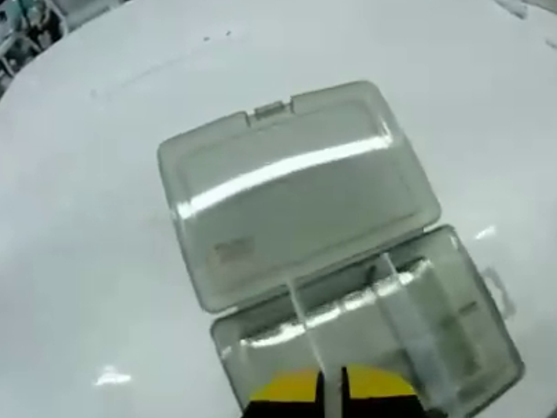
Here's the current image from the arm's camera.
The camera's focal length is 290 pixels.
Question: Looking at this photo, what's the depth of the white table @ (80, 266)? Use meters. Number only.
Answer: 0.236

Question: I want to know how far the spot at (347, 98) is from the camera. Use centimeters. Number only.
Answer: 20.2

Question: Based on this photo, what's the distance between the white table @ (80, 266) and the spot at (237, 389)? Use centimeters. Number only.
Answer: 20.4

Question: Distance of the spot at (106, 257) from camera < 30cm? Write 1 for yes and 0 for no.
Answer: 1

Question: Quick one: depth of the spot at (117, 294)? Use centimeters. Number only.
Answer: 21.8

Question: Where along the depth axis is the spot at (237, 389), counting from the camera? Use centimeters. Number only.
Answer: 13.8

